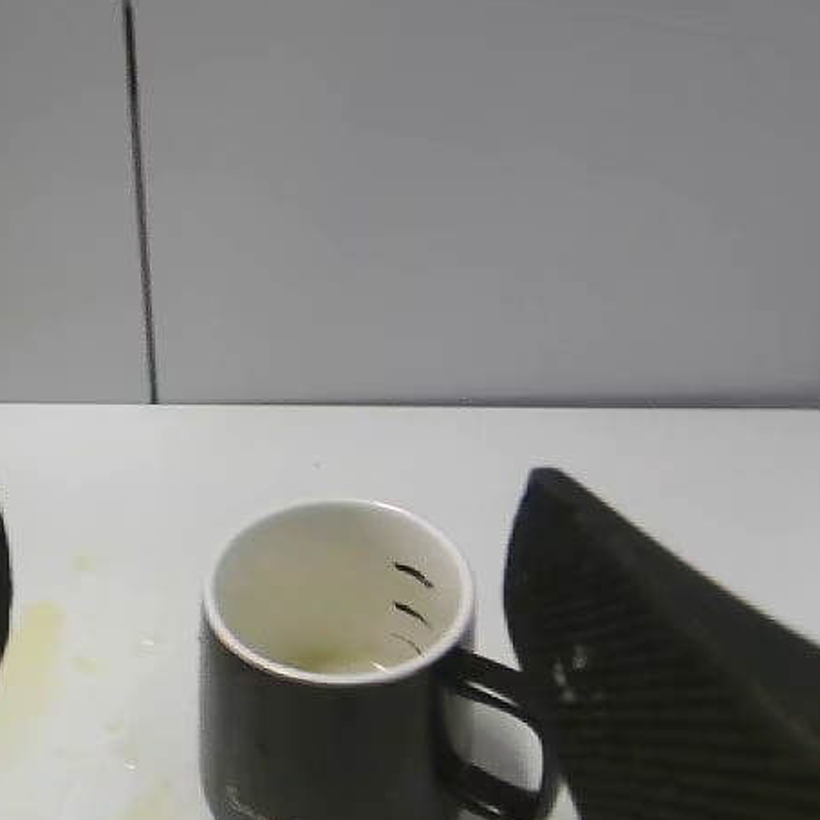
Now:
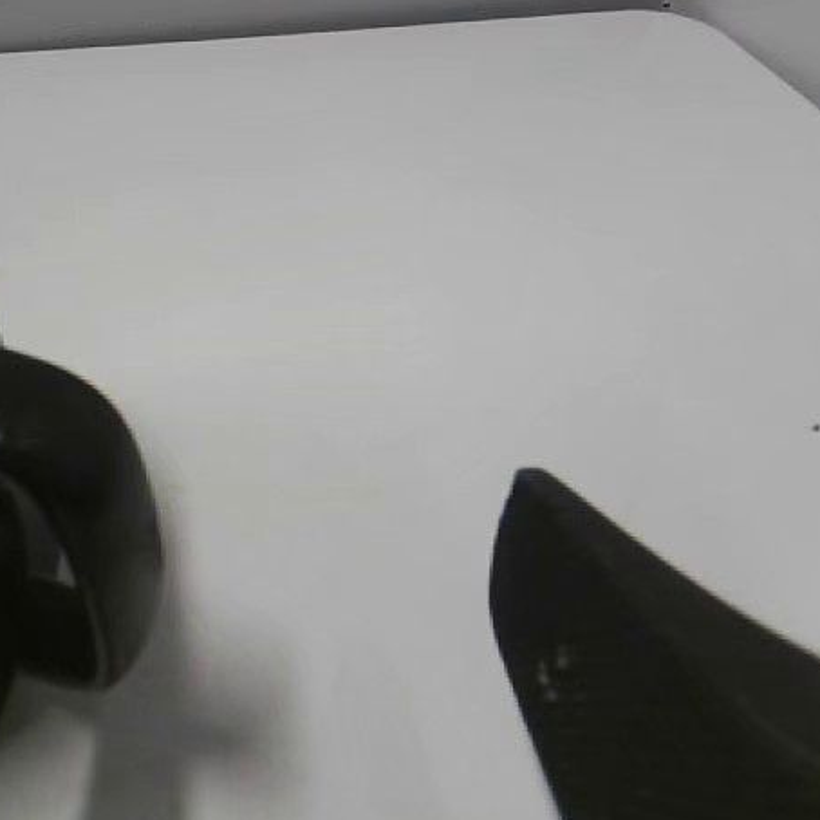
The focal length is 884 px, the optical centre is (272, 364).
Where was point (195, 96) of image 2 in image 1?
[497, 459]
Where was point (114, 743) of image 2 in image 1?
out of view
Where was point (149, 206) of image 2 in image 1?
[479, 542]
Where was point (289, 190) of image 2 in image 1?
hidden
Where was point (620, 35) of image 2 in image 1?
[800, 438]
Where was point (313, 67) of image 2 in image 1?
[575, 443]
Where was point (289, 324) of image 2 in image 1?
hidden
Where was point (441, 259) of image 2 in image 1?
hidden
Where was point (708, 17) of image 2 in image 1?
out of view
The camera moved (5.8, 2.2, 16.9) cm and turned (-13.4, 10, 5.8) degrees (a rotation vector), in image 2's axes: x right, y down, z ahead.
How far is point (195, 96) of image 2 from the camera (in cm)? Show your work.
Same point in image 1: (497, 459)
Lens distortion: small
Corrected for the turn = (497, 459) rotated by (13.4, -10, -5.8) degrees = (336, 236)
Disparity in x = 336 − 195 = 141 px
Pixels from centre = 336 − 272 = 64 px
Depth = (focal length × move right − pixels from centre × move ahead) ÷ disparity = (884 × 5.8 − 64 × 16.9) ÷ 141 = (5127.2 − 1081.6) ÷ 141 = 4045.6 ÷ 141 = 28.7 cm
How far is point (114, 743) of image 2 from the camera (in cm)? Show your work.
Same point in image 1: out of view, so can't triangulate
Depth ≈ 13.9 cm
